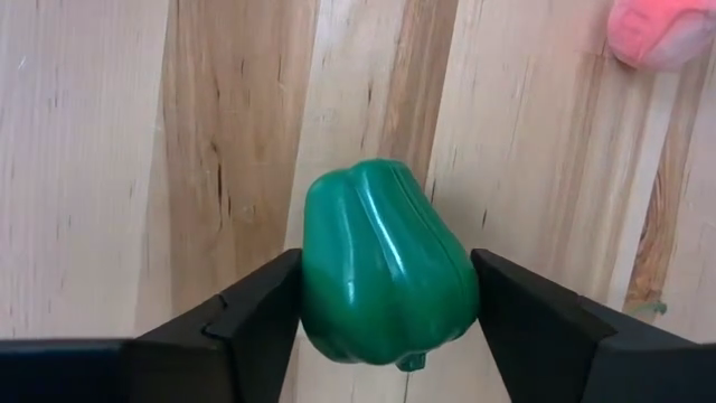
Input: Give the 3D distance separating the point at (x=433, y=369) and the point at (x=558, y=100). (in inches) No need to be exact. Say it as you would aloud.
Output: four inches
Input: From where this photo was taken, how far away is the point at (x=558, y=100)? (in inches) No need to be exact. Say it as you would aloud.
Output: five inches
Input: The point at (x=546, y=246) from the point at (x=336, y=178), distance? (in inches) No need to be exact. Say it as you would aloud.
Output: three inches
Input: Looking at this photo, is the point at (x=433, y=369) farther from the camera than the point at (x=431, y=299)? Yes or no?
Output: yes
Input: Check whether the point at (x=243, y=354) lies at a greater depth than the point at (x=248, y=194). Yes or no?
Output: no
